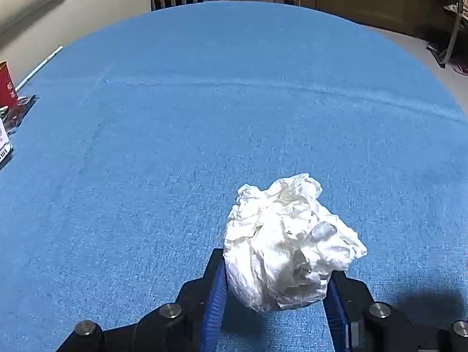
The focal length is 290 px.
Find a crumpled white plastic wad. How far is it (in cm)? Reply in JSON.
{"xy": [287, 244], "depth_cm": 10.1}
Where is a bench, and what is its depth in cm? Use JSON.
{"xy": [224, 95], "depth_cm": 33.6}
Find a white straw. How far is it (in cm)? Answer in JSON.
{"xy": [37, 68], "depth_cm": 44.7}
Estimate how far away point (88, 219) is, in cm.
21.9
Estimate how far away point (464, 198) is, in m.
0.24
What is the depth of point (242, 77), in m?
0.36
